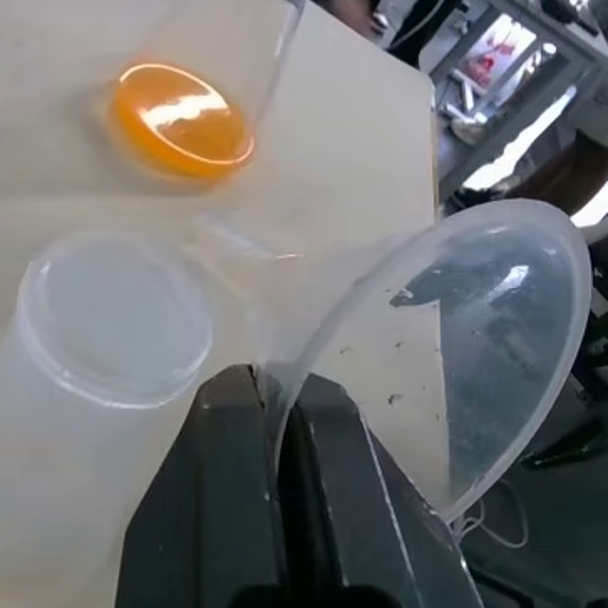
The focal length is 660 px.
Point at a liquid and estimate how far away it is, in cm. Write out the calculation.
Pixel: (173, 116)
Opposite edges: (117, 81), (242, 164)
Span in pixels = sqrt((242 - 117)^2 + (164 - 81)^2) = 150 px
Actual span: about 8.9 cm
Depth = focal length * actual span / span in pixels = 660 * 8.9 / 150 = 39.2 cm
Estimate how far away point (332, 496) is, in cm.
6.5
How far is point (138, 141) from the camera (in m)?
0.381
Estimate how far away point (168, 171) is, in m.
0.378
